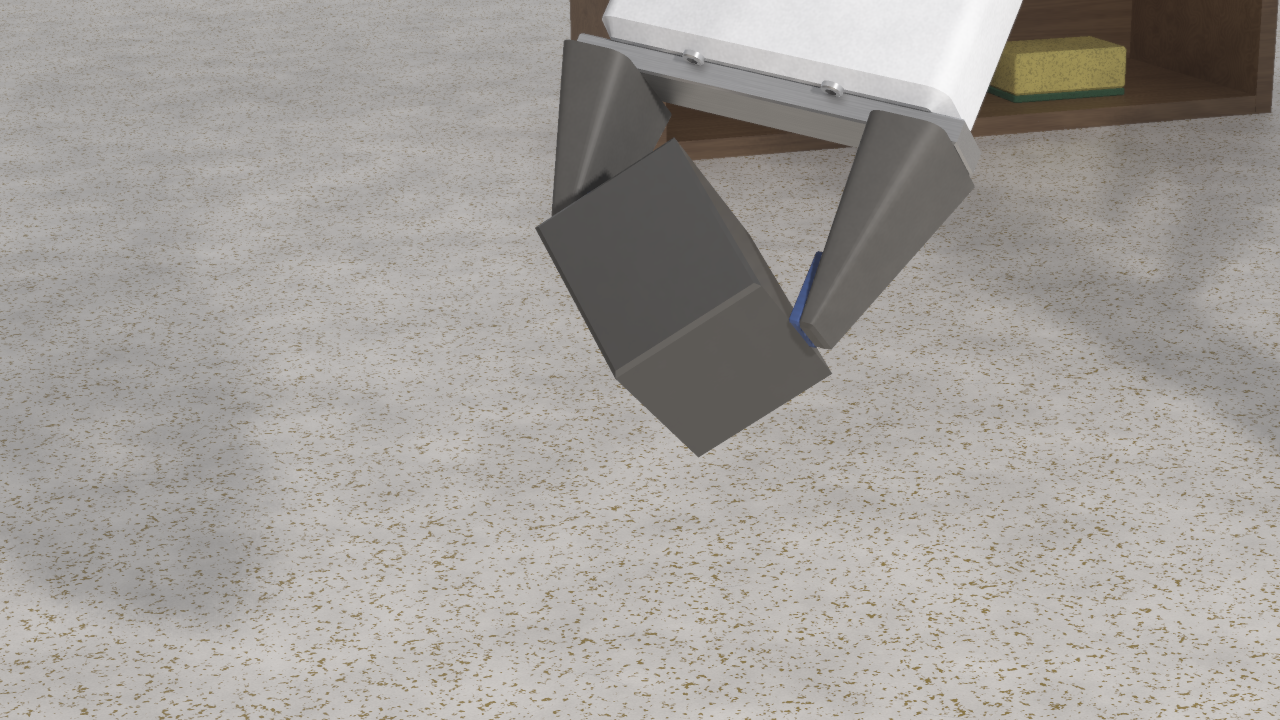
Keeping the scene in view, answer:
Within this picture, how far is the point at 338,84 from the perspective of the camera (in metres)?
2.028

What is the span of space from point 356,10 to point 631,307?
6.865 ft

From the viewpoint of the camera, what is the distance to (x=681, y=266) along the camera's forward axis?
1.487ft

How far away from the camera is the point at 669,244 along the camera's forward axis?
0.456m

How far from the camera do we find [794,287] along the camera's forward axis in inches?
52.14

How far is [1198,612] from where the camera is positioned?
857 millimetres

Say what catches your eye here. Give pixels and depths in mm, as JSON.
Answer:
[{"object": "block", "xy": [681, 300], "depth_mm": 450}]

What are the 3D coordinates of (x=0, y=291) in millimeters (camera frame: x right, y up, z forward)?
(-385, 41, 1348)

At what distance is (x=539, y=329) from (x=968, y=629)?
457 millimetres

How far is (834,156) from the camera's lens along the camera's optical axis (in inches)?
66.30

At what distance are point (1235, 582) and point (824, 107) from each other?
47.5 centimetres

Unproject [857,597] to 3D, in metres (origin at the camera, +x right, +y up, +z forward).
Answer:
(0.085, -0.093, 0.877)

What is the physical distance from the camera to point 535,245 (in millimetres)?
1435

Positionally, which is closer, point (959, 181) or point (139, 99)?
point (959, 181)

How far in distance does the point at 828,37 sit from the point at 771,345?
0.067 m

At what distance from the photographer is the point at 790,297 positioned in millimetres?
1303

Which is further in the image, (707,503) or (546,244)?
(707,503)

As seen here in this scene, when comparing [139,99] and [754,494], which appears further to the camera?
[139,99]
